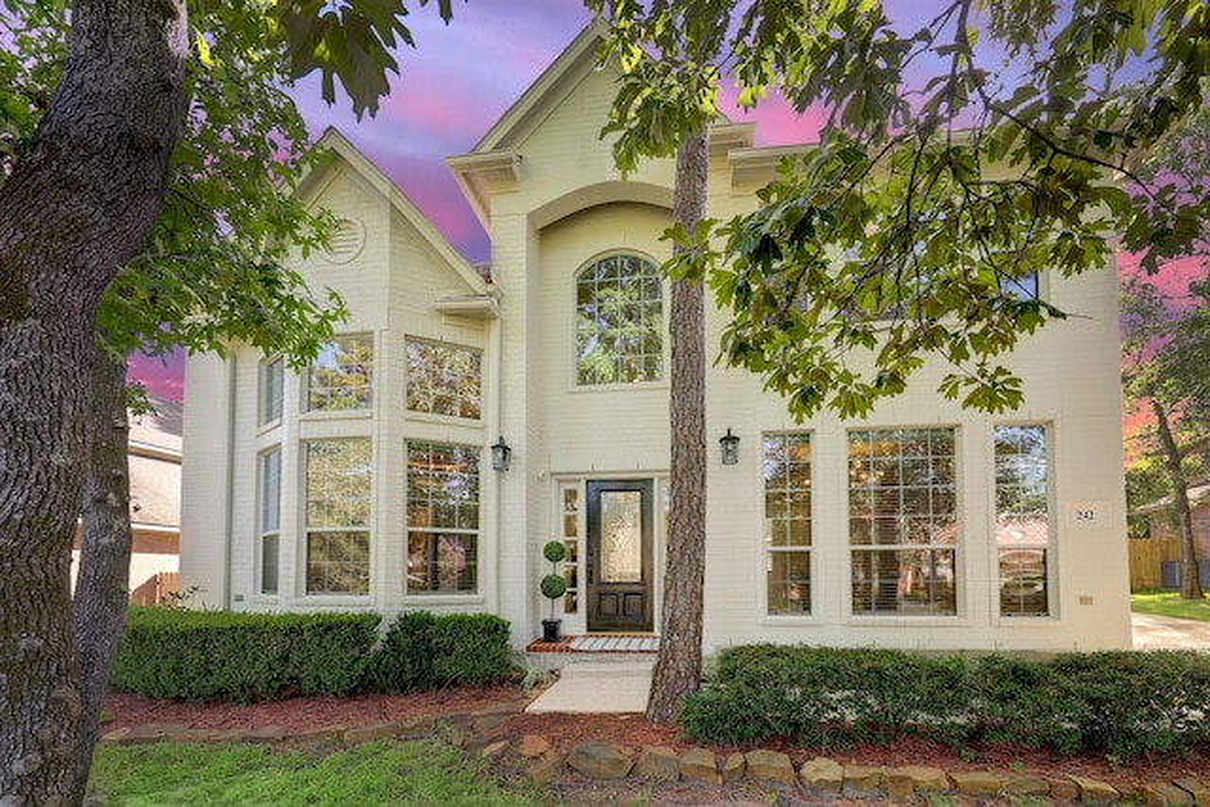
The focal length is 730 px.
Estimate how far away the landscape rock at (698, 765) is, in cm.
501.6
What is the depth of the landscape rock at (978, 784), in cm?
476.2
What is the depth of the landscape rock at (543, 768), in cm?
513.1
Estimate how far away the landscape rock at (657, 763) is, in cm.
508.6
